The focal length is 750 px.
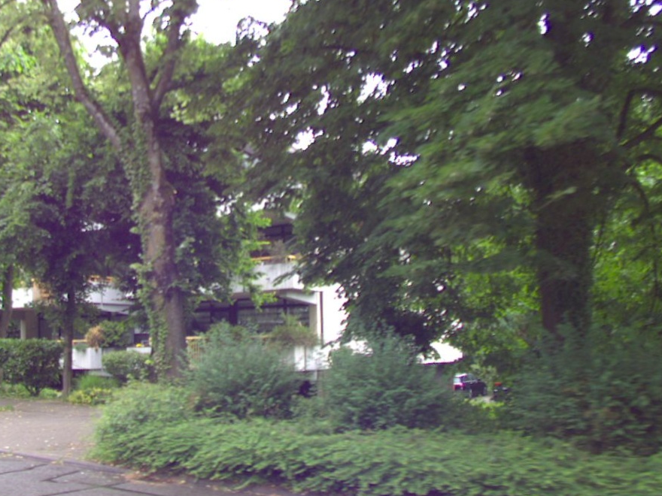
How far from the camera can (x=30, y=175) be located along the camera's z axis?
16860mm

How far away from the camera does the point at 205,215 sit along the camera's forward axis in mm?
20111

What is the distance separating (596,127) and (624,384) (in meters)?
2.31

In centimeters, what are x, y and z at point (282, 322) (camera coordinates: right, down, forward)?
(-194, 282, 2963)

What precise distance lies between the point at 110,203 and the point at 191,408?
28.2ft

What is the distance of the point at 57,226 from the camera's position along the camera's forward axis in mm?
17078

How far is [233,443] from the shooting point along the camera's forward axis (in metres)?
8.02

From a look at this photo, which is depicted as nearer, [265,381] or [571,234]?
[265,381]

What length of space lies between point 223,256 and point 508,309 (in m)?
6.94

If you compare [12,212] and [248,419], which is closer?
[248,419]

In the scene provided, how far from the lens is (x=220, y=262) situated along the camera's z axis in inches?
705

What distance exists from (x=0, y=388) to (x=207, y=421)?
1408cm

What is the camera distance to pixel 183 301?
1090 cm

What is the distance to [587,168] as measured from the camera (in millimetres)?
11552

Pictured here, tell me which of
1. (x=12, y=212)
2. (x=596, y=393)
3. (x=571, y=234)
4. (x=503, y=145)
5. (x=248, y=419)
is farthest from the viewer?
(x=12, y=212)

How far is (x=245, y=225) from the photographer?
64.2ft

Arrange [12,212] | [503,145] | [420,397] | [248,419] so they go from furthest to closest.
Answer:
1. [12,212]
2. [248,419]
3. [420,397]
4. [503,145]

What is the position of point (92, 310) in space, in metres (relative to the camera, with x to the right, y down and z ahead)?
(-6.02, 1.47, 18.29)

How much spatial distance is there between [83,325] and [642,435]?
14.2 meters

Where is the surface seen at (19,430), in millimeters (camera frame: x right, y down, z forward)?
(-5343, 3033, 12023)

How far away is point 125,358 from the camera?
25911 mm

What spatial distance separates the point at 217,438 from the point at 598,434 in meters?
3.73

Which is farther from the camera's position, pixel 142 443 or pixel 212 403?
pixel 212 403
